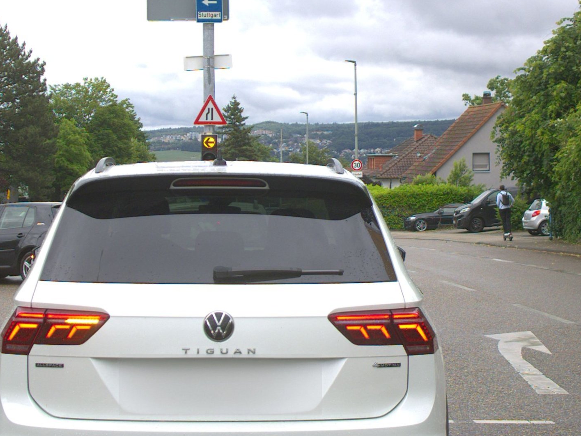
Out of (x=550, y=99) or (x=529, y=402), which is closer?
(x=529, y=402)

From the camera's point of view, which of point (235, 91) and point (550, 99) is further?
point (550, 99)

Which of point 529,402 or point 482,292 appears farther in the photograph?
point 482,292

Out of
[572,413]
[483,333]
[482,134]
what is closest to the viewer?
[572,413]

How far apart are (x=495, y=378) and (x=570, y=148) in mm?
35112

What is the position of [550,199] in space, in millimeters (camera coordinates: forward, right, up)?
(48704, 8959, 648)

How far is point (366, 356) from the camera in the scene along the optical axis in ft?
16.3

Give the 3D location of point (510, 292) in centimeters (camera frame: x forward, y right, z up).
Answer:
(2191, 341, -115)

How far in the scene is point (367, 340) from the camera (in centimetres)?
497

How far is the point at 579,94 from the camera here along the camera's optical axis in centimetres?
4562

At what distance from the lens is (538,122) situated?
47.0 metres

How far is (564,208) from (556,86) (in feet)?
13.8

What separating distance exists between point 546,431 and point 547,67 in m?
39.4

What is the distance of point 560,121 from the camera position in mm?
45488

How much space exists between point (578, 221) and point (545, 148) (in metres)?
2.65

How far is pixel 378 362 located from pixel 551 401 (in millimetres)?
5884

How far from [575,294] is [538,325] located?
556cm

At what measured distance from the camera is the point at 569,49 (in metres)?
46.8

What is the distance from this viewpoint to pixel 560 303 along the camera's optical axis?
20.1 m

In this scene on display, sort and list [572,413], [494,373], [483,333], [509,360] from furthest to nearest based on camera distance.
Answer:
1. [483,333]
2. [509,360]
3. [494,373]
4. [572,413]

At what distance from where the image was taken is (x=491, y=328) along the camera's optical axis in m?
16.2

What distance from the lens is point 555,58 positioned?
47521 mm

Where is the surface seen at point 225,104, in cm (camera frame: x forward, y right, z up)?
(3398, -157, 271)
